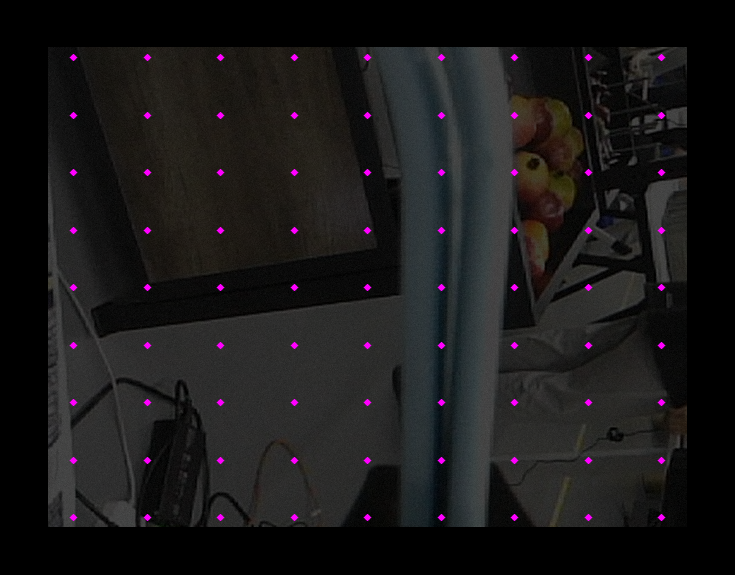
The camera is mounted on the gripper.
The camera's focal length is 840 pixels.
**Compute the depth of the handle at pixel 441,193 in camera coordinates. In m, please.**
0.08m.

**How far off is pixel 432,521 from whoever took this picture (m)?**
0.09m.

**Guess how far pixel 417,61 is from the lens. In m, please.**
0.08m.

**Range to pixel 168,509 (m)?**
1.46m.

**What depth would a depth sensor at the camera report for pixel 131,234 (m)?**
1.38m.

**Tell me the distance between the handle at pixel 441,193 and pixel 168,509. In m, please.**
1.47m.

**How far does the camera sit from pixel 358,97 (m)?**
1.16m.

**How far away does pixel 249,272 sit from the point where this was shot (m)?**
1.32m.

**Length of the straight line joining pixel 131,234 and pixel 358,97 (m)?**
0.46m.

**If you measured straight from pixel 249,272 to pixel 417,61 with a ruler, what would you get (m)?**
1.25m.

